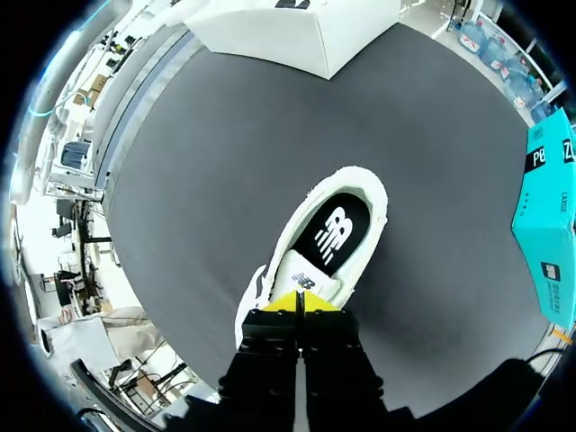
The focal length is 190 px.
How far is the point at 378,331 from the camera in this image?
0.223 m

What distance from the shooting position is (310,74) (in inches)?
9.83

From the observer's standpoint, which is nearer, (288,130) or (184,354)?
(288,130)

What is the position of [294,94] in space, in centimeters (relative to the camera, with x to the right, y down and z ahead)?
(-1.1, -20.4, 25.6)

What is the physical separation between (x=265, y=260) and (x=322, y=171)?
0.146 m

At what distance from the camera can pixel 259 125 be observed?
26.8cm

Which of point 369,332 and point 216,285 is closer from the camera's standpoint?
point 369,332

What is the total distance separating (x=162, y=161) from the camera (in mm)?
324

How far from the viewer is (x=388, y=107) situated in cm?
22.3

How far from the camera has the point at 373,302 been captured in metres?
0.227

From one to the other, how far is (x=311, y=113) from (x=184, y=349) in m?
0.552

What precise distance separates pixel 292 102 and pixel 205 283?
33.3cm

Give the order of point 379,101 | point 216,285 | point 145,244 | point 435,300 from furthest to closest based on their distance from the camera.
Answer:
point 145,244 > point 216,285 > point 379,101 > point 435,300

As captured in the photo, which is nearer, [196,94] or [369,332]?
[369,332]

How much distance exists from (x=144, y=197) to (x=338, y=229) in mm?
448

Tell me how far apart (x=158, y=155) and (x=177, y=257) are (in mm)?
245

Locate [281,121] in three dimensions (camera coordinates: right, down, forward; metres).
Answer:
(-0.031, -0.152, 0.260)

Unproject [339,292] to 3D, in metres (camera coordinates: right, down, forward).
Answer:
(0.034, 0.062, 0.156)

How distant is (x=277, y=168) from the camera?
259 mm

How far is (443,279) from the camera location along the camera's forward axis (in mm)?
205

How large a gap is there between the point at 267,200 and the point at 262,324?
208 mm

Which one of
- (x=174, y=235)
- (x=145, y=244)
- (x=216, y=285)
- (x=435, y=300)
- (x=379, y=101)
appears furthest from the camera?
(x=145, y=244)

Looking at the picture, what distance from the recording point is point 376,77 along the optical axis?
0.739 feet
